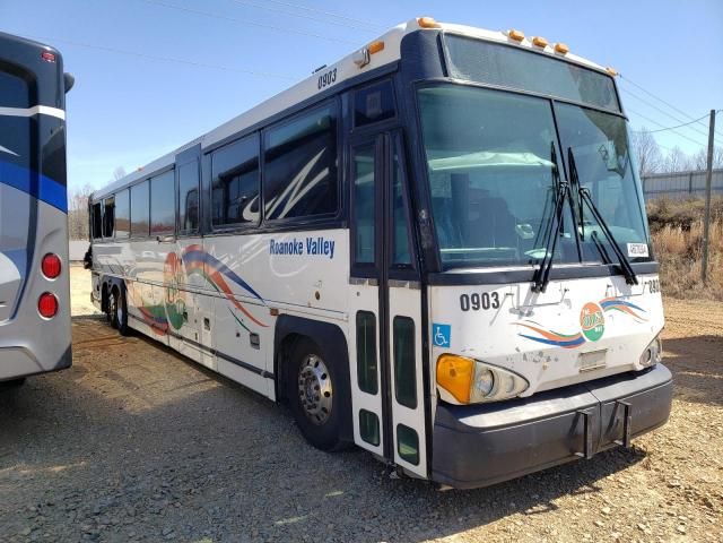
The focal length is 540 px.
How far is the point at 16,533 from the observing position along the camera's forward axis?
3.30 metres

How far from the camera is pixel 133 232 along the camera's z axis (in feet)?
30.3

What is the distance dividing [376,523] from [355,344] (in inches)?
45.6

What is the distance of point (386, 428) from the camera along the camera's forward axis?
3600 mm

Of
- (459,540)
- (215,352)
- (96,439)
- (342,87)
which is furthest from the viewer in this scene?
(215,352)

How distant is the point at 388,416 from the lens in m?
3.58

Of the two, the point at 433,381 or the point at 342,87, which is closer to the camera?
the point at 433,381

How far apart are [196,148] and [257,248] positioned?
2278 millimetres

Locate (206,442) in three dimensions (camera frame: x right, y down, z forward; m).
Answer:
(-1.35, 1.48, 4.72)

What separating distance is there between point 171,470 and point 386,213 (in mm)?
2577

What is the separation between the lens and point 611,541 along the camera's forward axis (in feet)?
10.2

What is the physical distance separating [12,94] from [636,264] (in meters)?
4.93

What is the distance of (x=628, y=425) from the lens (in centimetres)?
352

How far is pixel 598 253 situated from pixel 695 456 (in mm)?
1884

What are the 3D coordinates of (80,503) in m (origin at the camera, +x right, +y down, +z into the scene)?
(-1.89, 1.56, 3.66)

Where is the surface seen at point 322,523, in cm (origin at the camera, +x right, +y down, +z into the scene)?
(-24, 157, 339)

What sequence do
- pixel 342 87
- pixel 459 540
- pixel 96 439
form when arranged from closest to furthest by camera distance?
1. pixel 459 540
2. pixel 342 87
3. pixel 96 439

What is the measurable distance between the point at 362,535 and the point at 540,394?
4.53ft

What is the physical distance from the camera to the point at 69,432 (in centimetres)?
504

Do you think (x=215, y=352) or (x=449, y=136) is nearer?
(x=449, y=136)

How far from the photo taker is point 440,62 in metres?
3.35

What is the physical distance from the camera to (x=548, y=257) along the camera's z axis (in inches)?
133

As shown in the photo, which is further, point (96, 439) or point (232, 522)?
point (96, 439)
